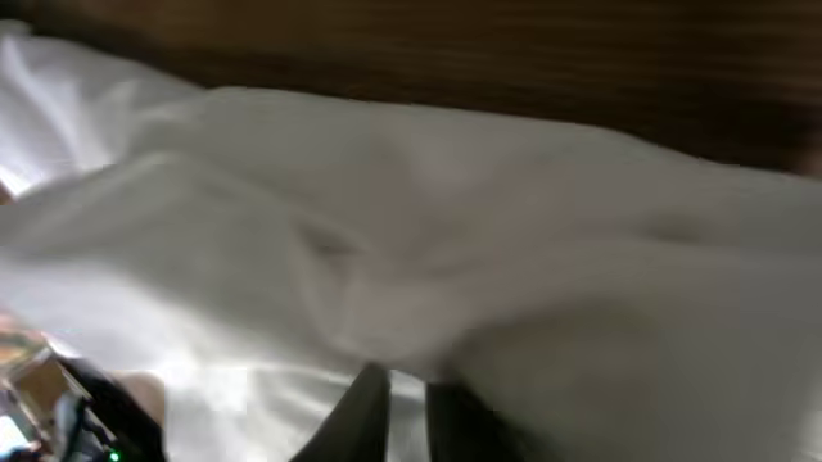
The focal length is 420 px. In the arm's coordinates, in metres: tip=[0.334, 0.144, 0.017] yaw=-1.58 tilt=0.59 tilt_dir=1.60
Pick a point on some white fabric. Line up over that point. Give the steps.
White fabric: at (574, 267)
Going straight down, the gripper lands at: (412, 375)
Gap right in the image ≈ 0.028 m
Gap up in the image ≈ 0.032 m
Image right, in the arm's axes = (cos(yaw), sin(yaw)) = (cos(-1.58), sin(-1.58)) = (-0.009, -1.000)
Image up, in the arm's axes = (-sin(yaw), cos(yaw)) = (1.000, -0.009)
Move = gap right × image right + gap up × image up = 0.028 × (-0.009, -1.000) + 0.032 × (1.000, -0.009) = (0.032, -0.028) m
New position = tip + move = (0.334, 0.144) + (0.032, -0.028) = (0.366, 0.116) m
Length of the move = √(0.032² + (-0.028)²) = 0.043 m
Already lined up (within 0.02 m)? 0.043 ≥ 0.02, so no
